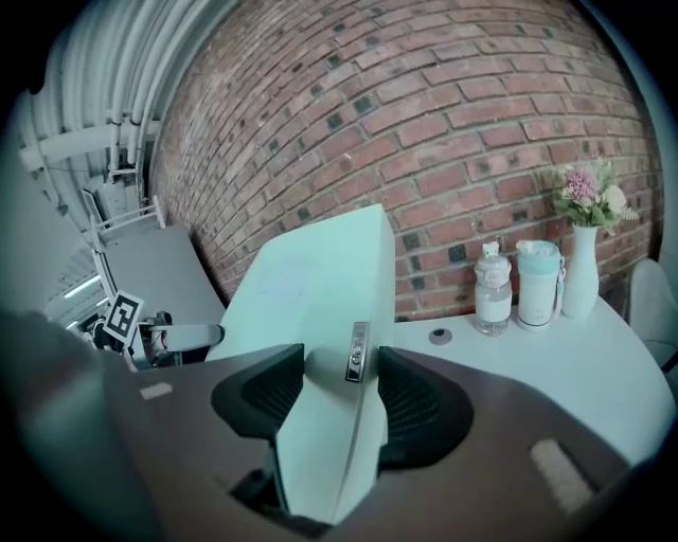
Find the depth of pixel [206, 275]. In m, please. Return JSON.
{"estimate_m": 0.785}

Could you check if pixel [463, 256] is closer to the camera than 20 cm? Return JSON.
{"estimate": false}

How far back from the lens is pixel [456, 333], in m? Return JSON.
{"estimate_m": 0.324}

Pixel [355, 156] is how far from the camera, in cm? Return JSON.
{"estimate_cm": 33.6}

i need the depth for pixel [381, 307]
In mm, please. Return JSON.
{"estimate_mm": 109}

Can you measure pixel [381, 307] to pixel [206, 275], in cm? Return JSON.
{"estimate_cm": 107.7}

